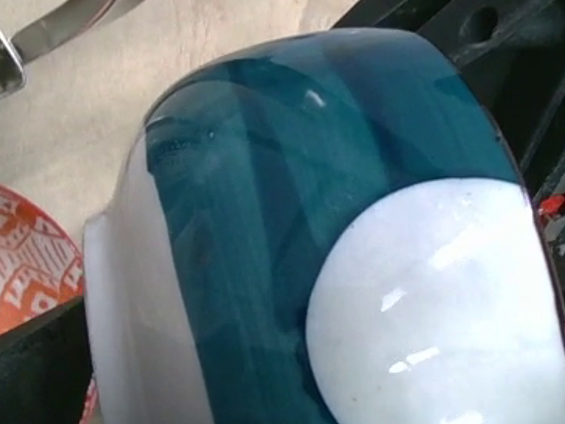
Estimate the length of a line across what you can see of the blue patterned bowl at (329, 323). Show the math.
Actual span: about 7.3 cm
Edge pixels: (87, 293), (556, 293)
Span in the image = 556 - 87 = 469 px
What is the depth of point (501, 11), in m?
0.14
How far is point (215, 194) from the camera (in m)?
0.10
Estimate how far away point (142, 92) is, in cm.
32.6
